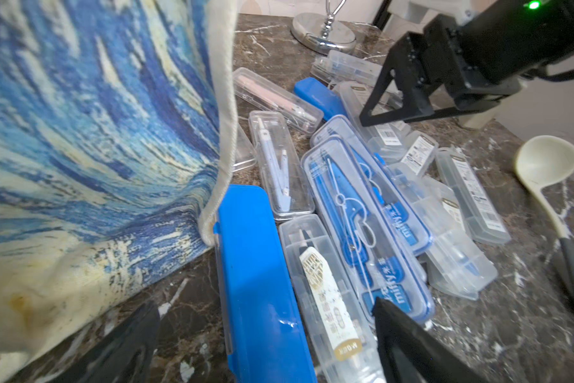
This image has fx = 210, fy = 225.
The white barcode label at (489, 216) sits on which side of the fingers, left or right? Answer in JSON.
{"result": "right"}
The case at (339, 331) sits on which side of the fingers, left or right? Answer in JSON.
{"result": "right"}
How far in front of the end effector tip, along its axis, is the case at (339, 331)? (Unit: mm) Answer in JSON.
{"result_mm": 29}
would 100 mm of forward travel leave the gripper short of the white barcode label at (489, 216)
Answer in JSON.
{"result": true}
